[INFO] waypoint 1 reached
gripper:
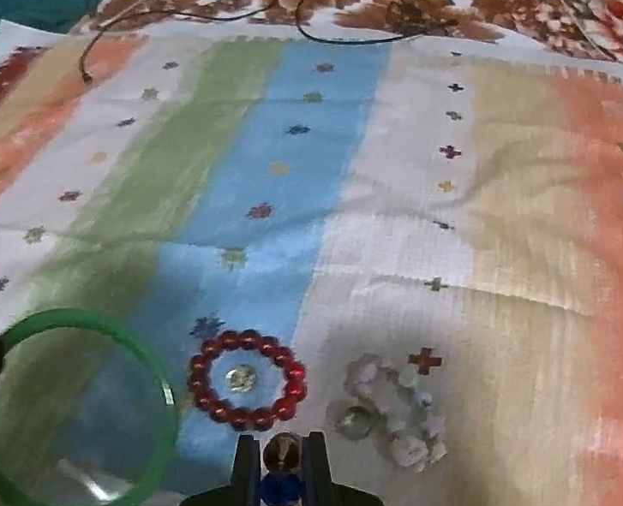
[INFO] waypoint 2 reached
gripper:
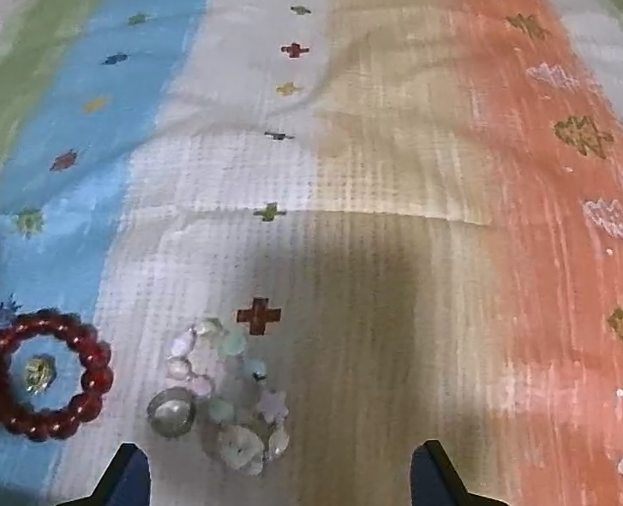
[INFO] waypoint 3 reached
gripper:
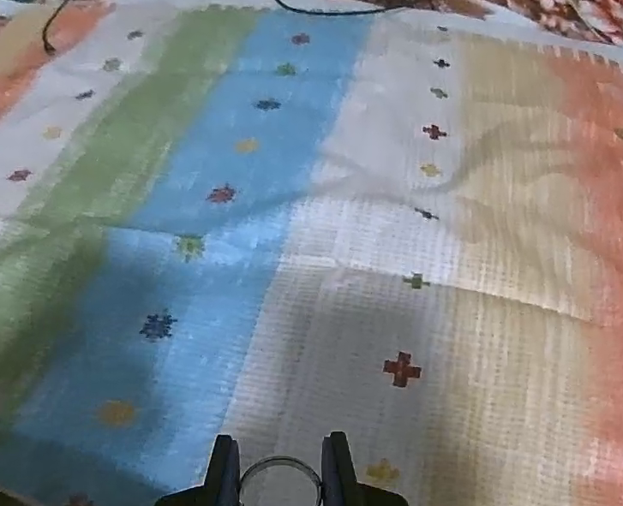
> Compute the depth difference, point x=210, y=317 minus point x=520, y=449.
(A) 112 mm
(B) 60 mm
(B)
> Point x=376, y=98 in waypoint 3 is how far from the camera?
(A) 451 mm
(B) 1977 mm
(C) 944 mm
(A)
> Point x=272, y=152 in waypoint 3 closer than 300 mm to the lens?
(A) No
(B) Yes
(A)
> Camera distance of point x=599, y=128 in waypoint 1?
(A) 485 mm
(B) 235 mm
(A)
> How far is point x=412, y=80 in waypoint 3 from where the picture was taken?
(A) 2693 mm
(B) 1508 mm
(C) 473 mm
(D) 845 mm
(C)
